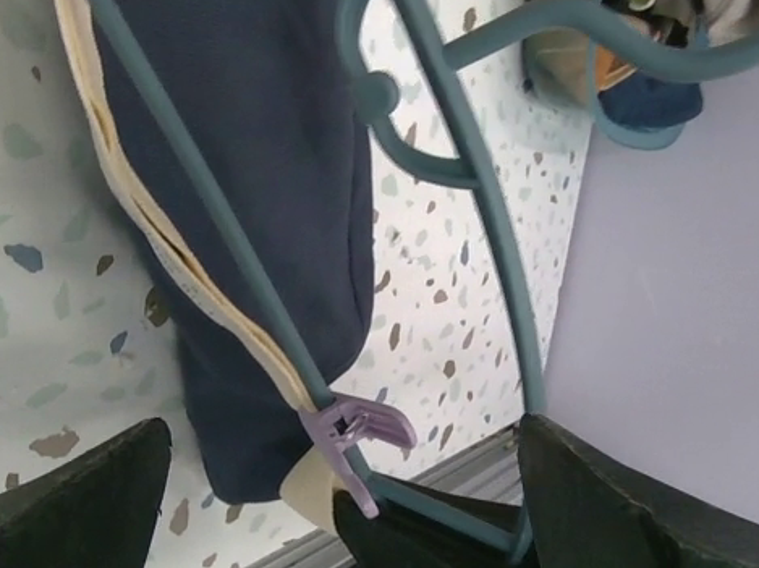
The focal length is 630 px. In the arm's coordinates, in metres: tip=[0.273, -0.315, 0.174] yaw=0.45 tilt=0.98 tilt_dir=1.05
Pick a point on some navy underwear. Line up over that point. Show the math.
Navy underwear: pixel (240, 125)
Going straight down, the gripper lands at: (23, 292)
Error right in the picture ≈ 0.098 m
Error up in the picture ≈ 0.059 m
Picture right, in the arm's axes = (cos(yaw), sin(yaw)) = (cos(0.45), sin(0.45)) = (0.900, 0.435)
Picture up, in the arm's axes = (-sin(yaw), cos(yaw)) = (-0.435, 0.900)
Move = error right · picture right + error up · picture up = 0.098 · (0.900, 0.435) + 0.059 · (-0.435, 0.900) = (0.063, 0.096) m
Goal = tip + move = (0.273, -0.315) + (0.063, 0.096) = (0.336, -0.219) m
Length of the move = √(0.063² + 0.096²) = 0.115 m
Lined up to begin with (within 0.02 m)? 0.115 ≥ 0.02, so no
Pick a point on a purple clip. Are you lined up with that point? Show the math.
Purple clip: pixel (356, 436)
Going straight down, the gripper lands at: (23, 292)
Error right in the picture ≈ 0.057 m
Error up in the picture ≈ -0.044 m
Picture right, in the arm's axes = (cos(yaw), sin(yaw)) = (cos(0.45), sin(0.45)) = (0.900, 0.435)
Picture up, in the arm's axes = (-sin(yaw), cos(yaw)) = (-0.435, 0.900)
Move = error right · picture right + error up · picture up = 0.057 · (0.900, 0.435) + (-0.044) · (-0.435, 0.900) = (0.070, -0.015) m
Goal = tip + move = (0.273, -0.315) + (0.070, -0.015) = (0.343, -0.330) m
Length of the move = √(0.070² + (-0.015)²) = 0.072 m
Lined up (within 0.02 m)? 0.072 ≥ 0.02, so no
